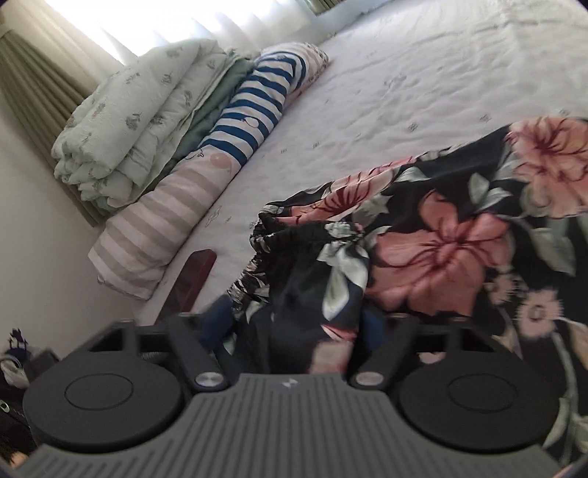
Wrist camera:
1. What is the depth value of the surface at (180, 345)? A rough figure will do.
About 3 in
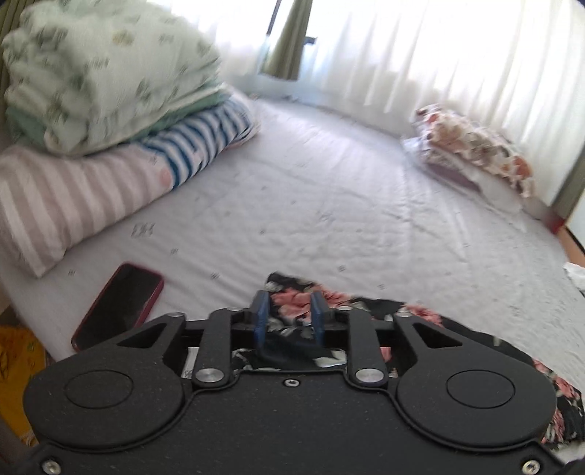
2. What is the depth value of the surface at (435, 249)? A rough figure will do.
About 25 in
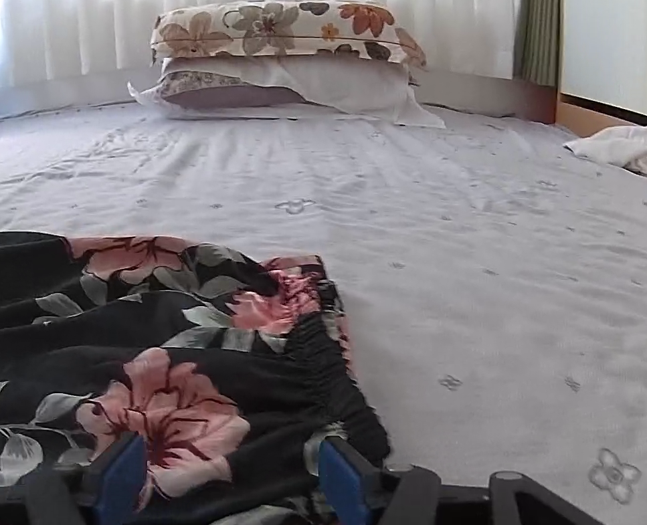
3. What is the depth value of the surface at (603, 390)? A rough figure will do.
About 10 in
